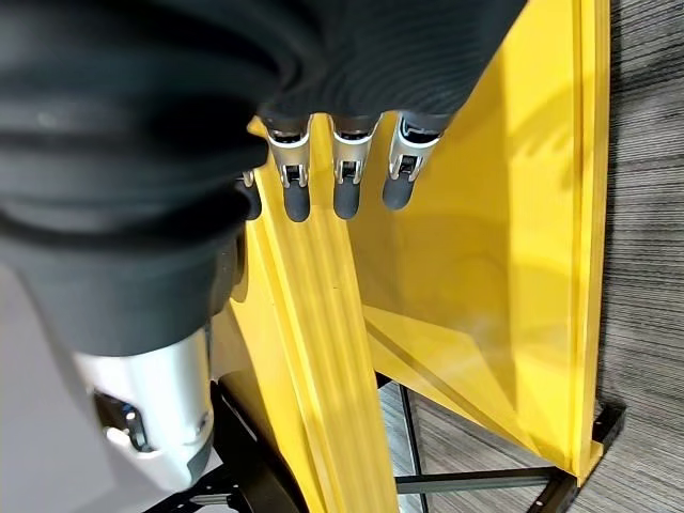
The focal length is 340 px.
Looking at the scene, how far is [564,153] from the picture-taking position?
320 millimetres

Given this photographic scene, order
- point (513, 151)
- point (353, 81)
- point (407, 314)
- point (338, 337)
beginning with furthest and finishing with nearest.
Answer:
point (407, 314)
point (513, 151)
point (338, 337)
point (353, 81)

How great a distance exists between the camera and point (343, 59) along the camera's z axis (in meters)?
0.062

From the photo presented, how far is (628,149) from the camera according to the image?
1.362 ft

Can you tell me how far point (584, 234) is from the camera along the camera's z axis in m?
0.331

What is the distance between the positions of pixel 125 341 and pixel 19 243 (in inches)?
0.90

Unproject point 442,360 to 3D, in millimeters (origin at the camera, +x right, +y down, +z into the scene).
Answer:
(201, 151, 581)

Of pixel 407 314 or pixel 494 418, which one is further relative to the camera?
pixel 407 314

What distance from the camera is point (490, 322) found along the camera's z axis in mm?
467

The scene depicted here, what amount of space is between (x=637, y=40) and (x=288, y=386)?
0.536m

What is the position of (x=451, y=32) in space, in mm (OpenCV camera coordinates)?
(22, -43, 61)

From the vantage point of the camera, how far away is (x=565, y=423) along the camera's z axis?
0.414m

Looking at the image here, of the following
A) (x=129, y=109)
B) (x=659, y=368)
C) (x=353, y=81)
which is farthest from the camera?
(x=659, y=368)

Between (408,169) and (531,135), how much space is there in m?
0.293

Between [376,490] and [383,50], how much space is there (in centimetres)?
21.7

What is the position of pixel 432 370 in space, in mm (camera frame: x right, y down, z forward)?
(194, 178, 617)

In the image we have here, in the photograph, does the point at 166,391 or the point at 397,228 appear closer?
the point at 166,391

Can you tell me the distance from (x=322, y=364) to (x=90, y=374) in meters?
0.112

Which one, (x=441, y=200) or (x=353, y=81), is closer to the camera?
(x=353, y=81)

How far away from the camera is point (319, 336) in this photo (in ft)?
0.534

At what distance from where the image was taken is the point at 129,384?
0.068 metres

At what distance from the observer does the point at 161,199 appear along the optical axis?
1.97 inches

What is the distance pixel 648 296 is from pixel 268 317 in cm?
52.5
